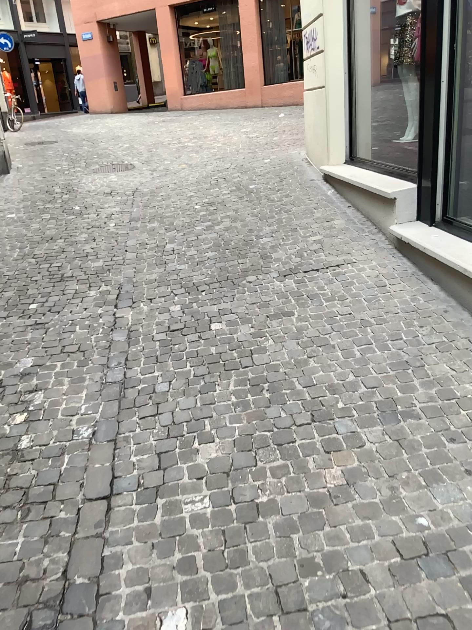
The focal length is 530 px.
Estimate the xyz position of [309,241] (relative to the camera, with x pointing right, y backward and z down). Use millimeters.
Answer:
(677, -4758, -605)

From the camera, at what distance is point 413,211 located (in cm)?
427

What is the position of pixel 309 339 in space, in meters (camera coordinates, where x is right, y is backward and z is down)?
(0.46, -3.25, 0.19)

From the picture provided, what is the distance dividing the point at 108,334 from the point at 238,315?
0.91 meters

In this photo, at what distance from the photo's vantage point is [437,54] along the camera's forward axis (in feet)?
12.6

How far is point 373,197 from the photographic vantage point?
4.97 metres

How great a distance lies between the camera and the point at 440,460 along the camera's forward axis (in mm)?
2275

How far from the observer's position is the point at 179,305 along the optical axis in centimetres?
392

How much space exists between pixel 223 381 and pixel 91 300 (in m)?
1.70

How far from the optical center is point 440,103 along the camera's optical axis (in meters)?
3.84

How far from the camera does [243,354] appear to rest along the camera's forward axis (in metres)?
3.19

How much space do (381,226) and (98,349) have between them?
2.71 metres

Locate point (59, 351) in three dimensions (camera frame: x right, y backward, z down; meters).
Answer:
(-1.16, -3.45, 0.29)

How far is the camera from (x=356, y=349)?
309 centimetres

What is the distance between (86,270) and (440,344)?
3111 millimetres

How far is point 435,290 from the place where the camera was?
3.67 metres
